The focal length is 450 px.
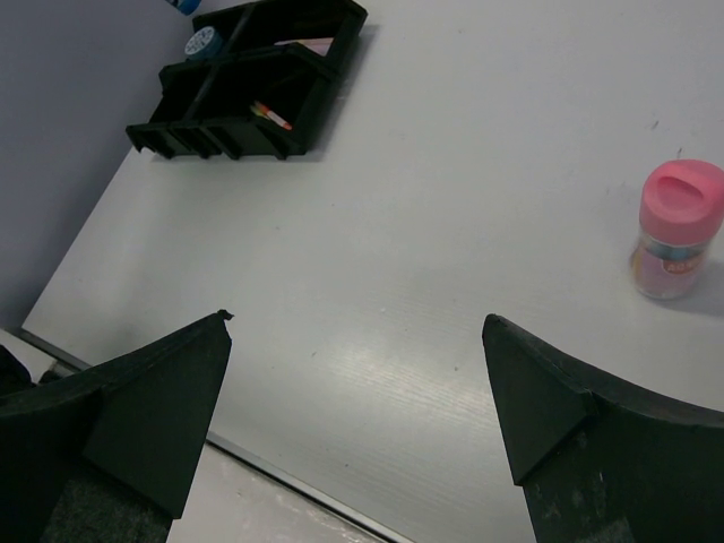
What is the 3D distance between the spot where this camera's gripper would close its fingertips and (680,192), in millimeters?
205

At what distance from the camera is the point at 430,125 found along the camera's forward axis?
0.513m

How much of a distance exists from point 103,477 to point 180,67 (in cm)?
73.0

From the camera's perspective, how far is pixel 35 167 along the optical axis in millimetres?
724

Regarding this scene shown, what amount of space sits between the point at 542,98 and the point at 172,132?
0.487 meters

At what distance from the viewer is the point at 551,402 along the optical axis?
3.65 inches

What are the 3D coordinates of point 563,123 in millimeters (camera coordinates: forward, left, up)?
(438, -191, 144)

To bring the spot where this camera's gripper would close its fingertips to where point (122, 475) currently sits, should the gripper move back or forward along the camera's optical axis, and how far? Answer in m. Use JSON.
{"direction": "back", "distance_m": 0.062}

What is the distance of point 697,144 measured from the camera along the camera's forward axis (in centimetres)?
37.4

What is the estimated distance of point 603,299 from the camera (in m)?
0.353

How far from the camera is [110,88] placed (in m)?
0.802

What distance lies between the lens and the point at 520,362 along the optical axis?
11.1 cm

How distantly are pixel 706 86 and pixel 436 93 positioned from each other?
26.6 cm

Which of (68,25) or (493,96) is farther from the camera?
(68,25)

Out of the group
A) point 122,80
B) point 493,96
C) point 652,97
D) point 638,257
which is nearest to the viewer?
point 638,257

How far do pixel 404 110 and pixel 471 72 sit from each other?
0.089m

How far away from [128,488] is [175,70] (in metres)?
0.732

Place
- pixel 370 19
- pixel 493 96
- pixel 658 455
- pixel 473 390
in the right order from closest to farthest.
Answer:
1. pixel 658 455
2. pixel 473 390
3. pixel 493 96
4. pixel 370 19

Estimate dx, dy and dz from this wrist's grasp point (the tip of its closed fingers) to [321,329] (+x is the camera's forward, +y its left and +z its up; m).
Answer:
(0.307, 0.045, -0.044)

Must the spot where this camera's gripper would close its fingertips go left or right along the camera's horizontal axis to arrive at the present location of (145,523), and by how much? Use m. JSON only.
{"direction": "left", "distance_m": 0.044}

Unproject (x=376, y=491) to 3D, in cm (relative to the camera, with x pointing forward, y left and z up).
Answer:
(36.4, -0.4, -18.4)

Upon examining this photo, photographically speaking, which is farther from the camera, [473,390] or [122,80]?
[122,80]

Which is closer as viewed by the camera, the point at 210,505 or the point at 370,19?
the point at 210,505

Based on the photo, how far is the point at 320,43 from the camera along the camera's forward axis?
25.73 inches

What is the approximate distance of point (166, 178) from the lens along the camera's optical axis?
27.77 inches

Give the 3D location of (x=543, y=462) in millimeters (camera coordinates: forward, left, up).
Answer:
(97, -38, -43)

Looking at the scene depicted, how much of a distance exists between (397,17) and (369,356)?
0.492 metres
